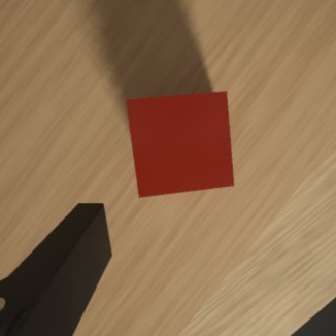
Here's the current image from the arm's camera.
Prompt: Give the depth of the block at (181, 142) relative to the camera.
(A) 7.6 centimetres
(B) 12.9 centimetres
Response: B

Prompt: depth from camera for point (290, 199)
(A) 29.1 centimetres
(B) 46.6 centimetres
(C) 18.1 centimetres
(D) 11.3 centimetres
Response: C

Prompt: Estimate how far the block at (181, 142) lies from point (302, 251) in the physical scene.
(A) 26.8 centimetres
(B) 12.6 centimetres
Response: B

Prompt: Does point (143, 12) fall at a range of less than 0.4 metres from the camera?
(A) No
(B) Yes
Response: B

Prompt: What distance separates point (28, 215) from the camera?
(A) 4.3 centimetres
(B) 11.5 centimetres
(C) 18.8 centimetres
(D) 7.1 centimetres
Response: C

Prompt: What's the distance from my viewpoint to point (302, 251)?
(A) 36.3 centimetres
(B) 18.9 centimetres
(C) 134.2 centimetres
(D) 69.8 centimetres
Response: B

